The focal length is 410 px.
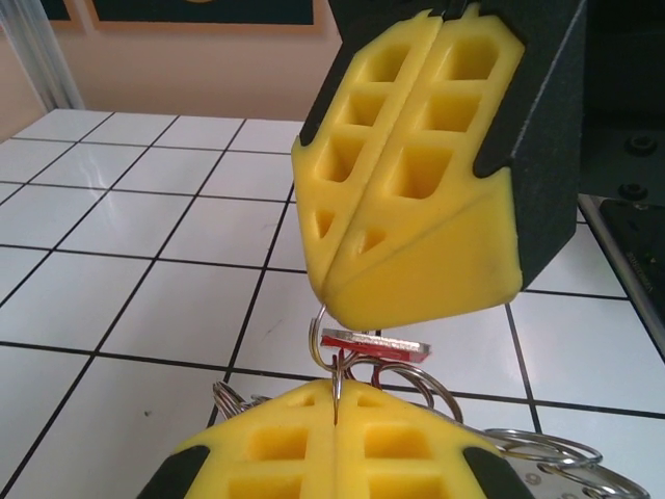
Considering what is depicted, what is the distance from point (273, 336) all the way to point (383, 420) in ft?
0.781

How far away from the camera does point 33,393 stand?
26.9 centimetres

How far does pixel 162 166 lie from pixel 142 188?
4.7cm

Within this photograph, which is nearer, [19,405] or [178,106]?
[19,405]

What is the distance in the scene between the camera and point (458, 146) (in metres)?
0.072

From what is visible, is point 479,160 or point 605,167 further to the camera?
point 605,167

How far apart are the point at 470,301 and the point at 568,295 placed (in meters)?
0.300

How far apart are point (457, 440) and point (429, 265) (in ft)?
0.097

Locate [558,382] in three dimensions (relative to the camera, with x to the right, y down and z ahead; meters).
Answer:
(0.153, 0.088, 0.274)

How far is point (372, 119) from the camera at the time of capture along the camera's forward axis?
0.092m

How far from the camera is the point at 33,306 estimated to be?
0.325 m

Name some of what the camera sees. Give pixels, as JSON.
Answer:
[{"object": "small red-headed key", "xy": [374, 344]}]

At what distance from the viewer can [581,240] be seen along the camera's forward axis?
1.253 ft

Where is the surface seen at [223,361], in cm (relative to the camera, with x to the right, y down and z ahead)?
(-7.5, 7.7, 28.8)

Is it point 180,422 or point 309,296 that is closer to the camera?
point 180,422

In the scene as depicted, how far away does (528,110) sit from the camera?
0.218ft

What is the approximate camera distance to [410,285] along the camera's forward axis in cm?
7.8

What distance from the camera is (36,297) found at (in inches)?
13.06
